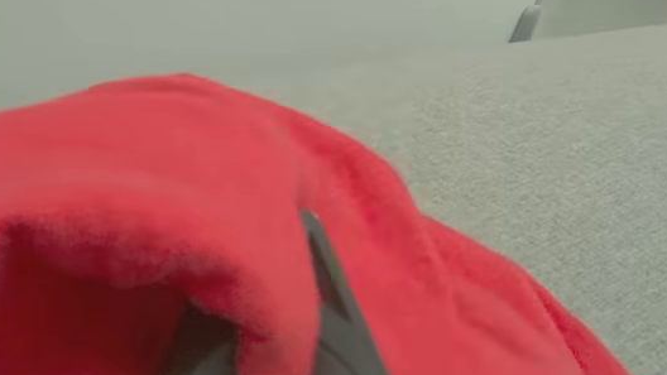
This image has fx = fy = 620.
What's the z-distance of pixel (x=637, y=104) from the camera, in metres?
Depth: 0.378 metres.
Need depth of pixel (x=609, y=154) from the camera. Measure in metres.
Roughly 0.316 metres.
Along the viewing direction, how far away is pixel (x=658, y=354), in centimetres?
About 20.8 centimetres.
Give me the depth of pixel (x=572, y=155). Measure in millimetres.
Estimated at 308 millimetres.
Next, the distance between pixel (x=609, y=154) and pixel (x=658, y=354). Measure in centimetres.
It's about 13.1 centimetres.
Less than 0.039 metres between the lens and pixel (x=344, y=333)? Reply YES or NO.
NO
